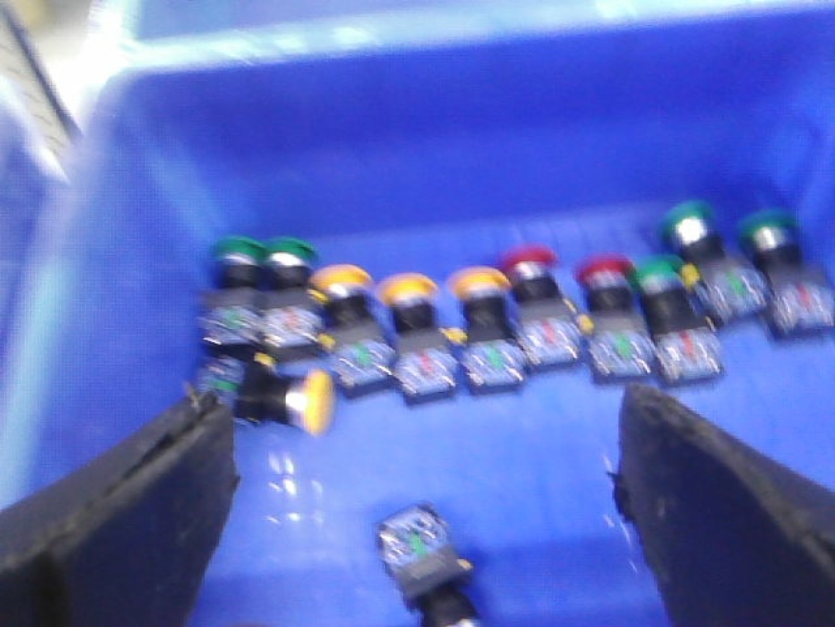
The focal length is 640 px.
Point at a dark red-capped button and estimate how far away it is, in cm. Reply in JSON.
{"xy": [535, 254], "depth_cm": 41.4}
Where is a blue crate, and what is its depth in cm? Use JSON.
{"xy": [424, 153], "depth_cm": 39.7}
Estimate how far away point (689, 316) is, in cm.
39.1
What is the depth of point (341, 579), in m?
0.35
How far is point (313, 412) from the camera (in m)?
0.37
